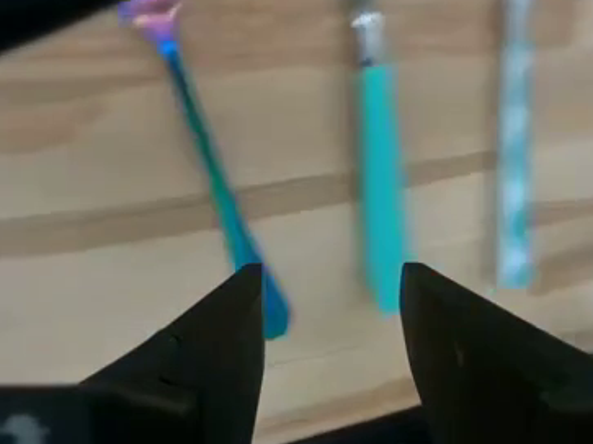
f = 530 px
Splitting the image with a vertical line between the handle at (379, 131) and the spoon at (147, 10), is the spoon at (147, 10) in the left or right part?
Left.
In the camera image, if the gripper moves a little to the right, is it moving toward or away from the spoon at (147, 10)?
Away from.
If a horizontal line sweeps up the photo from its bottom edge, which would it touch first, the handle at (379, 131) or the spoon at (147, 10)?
The handle.
